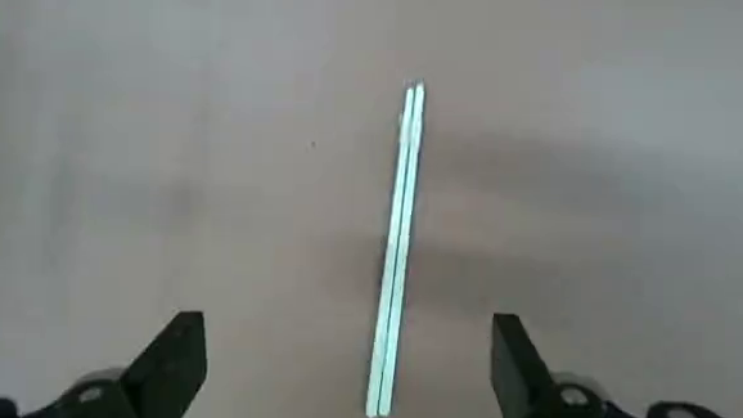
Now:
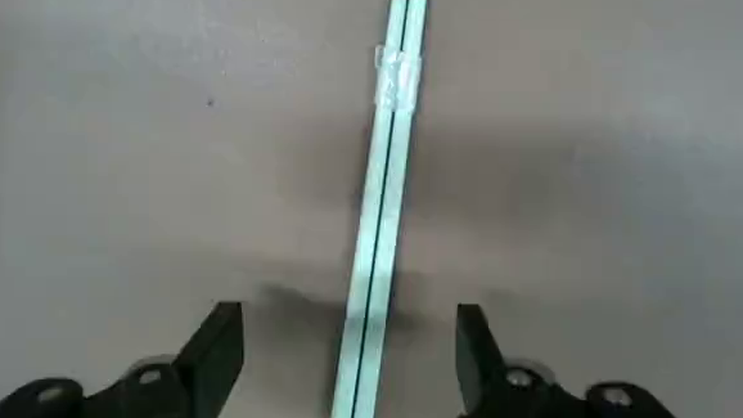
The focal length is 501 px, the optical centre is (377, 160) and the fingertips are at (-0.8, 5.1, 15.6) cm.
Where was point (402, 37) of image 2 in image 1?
[412, 110]
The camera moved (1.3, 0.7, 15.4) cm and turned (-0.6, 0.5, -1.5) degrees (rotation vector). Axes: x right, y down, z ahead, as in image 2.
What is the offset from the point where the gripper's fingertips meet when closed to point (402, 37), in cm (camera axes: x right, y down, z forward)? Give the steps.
Same point in image 1: (412, 110)
Lens distortion: small
Corrected for the turn = (412, 110) rotated by (0.6, -0.5, 1.5) degrees = (409, 106)
Shift in y = 106 - 37 = 69 px
Pixels from centre = 106 - 160 = -54 px
Depth = (focal length · move down - pixels from centre · move ahead) / shift = (501 · 0.7 - (-54) · 15.4) / 69 = (350.7 - (-831.6)) / 69 = 1182.3 / 69 = 17.1 cm
Right of the camera = (x - centre x) · depth / focal length = (402 - 377) · 17.1 / 501 = 0.9 cm
Down from the camera = (y - centre y) · depth / focal length = (37 - 160) · 17.1 / 501 = -4.2 cm
From the fingertips = (right, down, depth) - fingertips = (0.9, -4.2, 17.1) - (-0.8, 5.1, 15.6) = (1.7, -9.3, 1.5) cm
Between the fingers? no
